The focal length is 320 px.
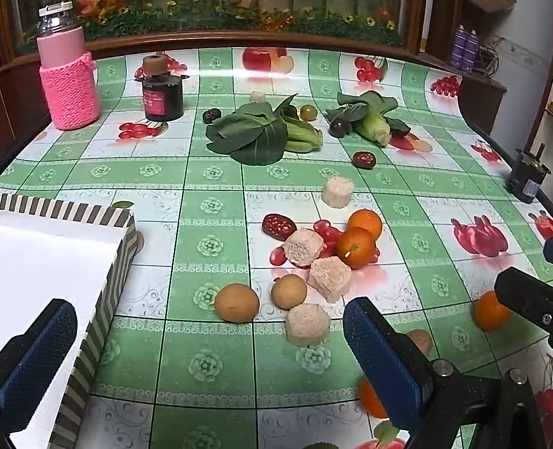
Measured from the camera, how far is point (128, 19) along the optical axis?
3.044ft

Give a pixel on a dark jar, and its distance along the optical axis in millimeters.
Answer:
[164,90], 368 millimeters

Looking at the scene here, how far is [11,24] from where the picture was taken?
2.415ft

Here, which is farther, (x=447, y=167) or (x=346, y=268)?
(x=447, y=167)

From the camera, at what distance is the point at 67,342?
87 millimetres

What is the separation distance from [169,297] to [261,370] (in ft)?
0.27

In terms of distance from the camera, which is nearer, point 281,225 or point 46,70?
point 281,225

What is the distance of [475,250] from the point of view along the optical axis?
0.28 m

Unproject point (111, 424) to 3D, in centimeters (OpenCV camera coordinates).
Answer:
(-8.4, 11.5, 13.4)

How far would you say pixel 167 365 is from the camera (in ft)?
0.56

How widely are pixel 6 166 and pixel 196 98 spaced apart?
12.18 inches

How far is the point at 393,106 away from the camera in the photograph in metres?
0.44

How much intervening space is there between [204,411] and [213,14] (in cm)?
128.9

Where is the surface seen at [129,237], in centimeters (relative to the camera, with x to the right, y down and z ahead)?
(-10.4, 1.0, 20.9)

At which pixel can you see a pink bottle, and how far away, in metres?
(67, 77), 0.311 metres

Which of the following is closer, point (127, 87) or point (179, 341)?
point (179, 341)

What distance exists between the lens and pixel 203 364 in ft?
0.58

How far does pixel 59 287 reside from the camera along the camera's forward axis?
0.18 m

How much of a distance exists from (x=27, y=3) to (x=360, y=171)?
4.630ft

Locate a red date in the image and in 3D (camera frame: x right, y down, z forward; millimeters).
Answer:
(279, 226), at (2, 2, 253)
